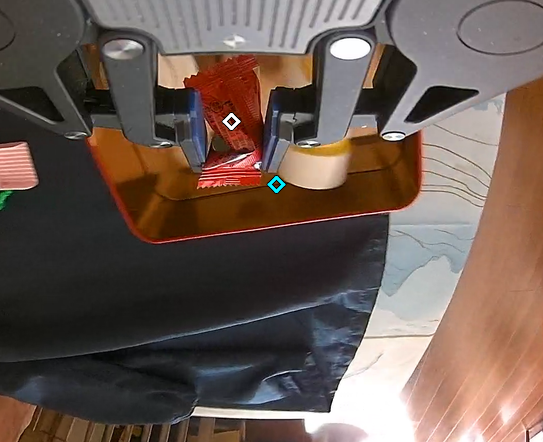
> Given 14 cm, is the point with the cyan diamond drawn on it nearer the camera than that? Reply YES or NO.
NO.
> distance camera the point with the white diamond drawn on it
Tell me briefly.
It's about 14.2 cm away.
